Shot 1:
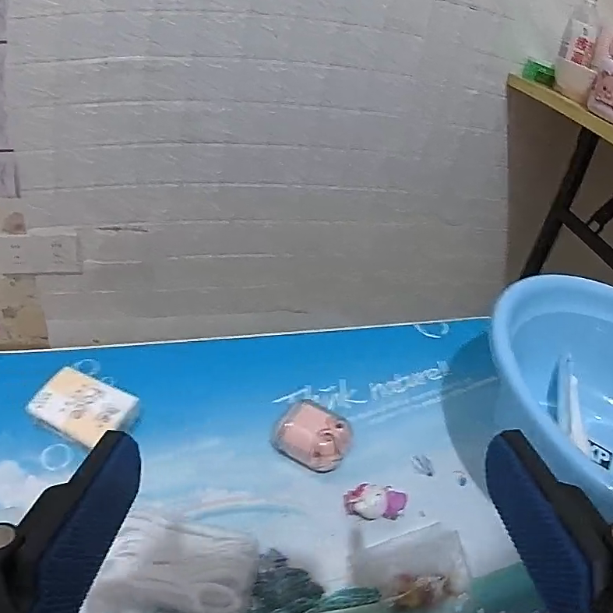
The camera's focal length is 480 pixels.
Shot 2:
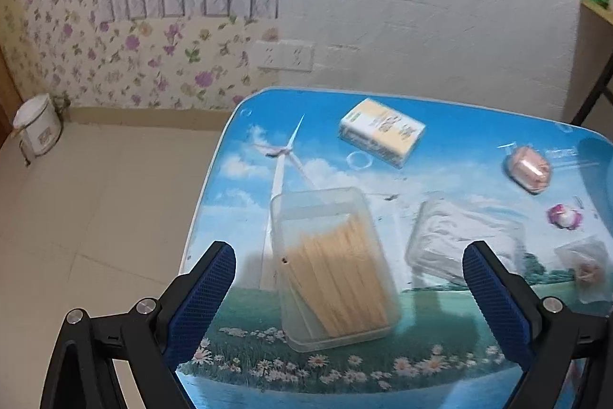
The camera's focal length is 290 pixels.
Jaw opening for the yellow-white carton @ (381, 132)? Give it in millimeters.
64 mm
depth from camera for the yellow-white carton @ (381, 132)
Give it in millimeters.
239 mm
